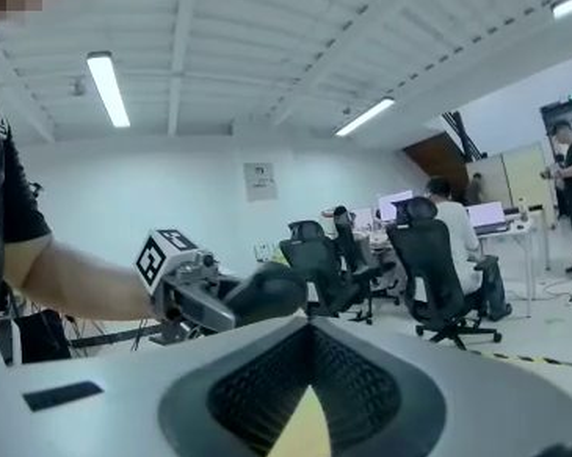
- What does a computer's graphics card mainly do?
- It mainly produces the images that are shown on the screen.
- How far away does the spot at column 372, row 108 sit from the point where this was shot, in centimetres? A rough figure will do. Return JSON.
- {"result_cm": 281}
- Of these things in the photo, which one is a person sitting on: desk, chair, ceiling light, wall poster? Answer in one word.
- Chair
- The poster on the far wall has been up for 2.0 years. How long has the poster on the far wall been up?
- It has been up for 2.0 years.
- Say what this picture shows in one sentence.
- It shows a gripper's view of an office or lab, with an arm and a second gripper device on the left and people near desks on the right.
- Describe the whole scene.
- This is a wide-angle view of a bright white workspace with people, black office chairs and desks holding screens on the right. On the left, a bare arm reaches in beside a gripper device that has a black and white marker cube on it. Dark, textured gripper fingers fill the bottom centre, with something yellow visible between them.
